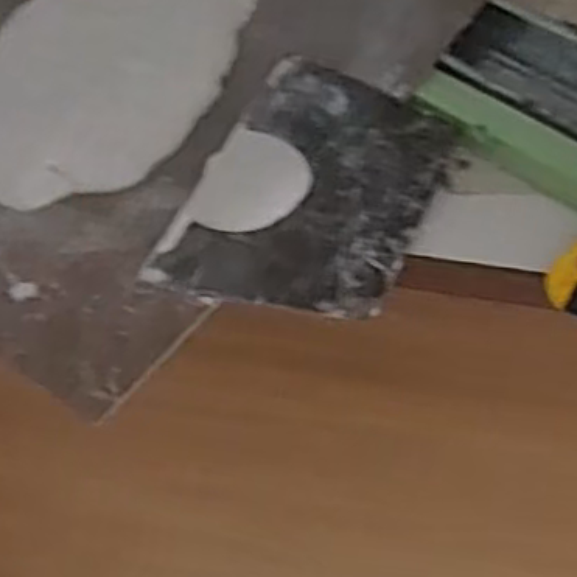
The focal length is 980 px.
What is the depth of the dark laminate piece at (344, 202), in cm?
42.1
